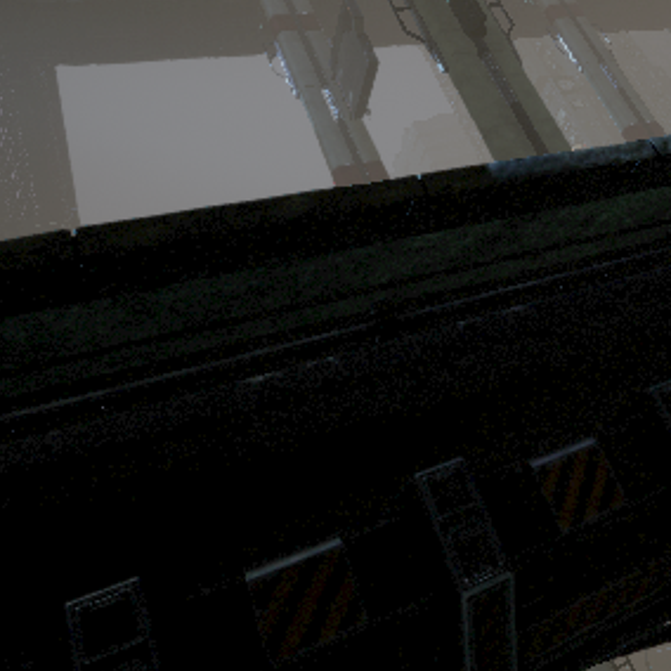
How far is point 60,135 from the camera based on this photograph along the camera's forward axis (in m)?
44.2

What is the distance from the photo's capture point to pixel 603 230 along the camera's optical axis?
4.11 metres

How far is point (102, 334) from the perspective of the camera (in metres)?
3.33

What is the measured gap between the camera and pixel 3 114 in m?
39.7

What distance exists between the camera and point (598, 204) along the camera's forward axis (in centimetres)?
371

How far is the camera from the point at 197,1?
37.1 m

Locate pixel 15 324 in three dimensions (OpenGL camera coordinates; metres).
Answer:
(-1.10, 0.08, -3.01)

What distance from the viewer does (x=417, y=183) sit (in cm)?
298

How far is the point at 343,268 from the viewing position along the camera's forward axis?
11.4 ft

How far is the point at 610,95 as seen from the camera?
3570 centimetres

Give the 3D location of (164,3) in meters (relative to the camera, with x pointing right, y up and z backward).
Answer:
(-7.99, 16.21, -36.82)

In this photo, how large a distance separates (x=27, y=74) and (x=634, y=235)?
40.0 metres

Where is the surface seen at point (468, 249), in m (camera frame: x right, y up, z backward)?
(0.69, 0.45, -3.75)
